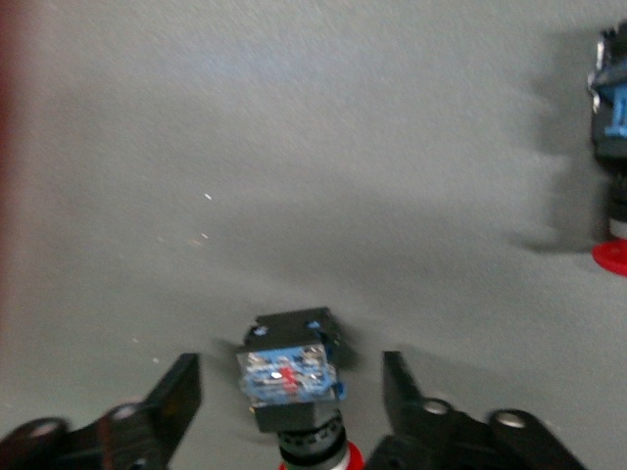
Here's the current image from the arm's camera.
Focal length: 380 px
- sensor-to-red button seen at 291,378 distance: 141 mm
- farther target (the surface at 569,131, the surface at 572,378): The surface at 572,378
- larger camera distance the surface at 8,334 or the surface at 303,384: The surface at 8,334
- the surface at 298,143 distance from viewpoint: 141 mm
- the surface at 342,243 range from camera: 151 mm
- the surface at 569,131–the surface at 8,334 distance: 258 mm
